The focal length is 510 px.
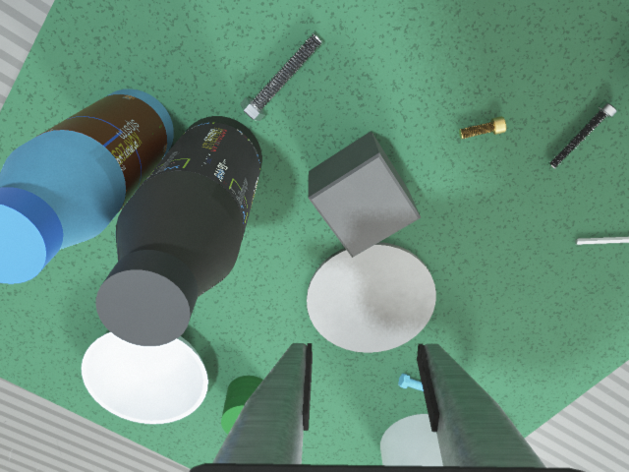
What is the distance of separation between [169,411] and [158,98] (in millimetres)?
220

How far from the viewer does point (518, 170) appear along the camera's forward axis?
30.7 cm

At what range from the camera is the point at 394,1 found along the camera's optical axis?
0.870 feet

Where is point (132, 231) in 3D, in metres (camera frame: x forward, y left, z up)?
(0.183, 0.065, 0.002)

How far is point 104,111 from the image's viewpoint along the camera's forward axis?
23.9 centimetres

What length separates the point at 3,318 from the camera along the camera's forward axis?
355 mm

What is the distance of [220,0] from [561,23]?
18.0 centimetres

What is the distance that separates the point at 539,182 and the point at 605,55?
0.08 m

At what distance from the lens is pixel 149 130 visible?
258 mm

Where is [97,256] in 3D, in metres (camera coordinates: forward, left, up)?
(0.333, 0.141, -0.013)

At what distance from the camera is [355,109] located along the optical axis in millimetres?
290

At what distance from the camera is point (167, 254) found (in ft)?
0.56

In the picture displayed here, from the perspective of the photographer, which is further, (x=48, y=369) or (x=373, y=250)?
(x=48, y=369)

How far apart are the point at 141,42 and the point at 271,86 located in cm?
7.3

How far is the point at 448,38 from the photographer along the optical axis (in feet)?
0.90

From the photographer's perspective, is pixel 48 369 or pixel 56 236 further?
pixel 48 369

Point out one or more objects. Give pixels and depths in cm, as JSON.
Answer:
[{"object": "cube", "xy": [361, 195], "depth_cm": 26.7}, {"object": "bottle", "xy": [181, 232], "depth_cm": 18.1}, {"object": "coaster", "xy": [371, 298], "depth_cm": 34.4}, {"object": "bolt", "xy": [279, 79], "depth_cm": 27.4}]
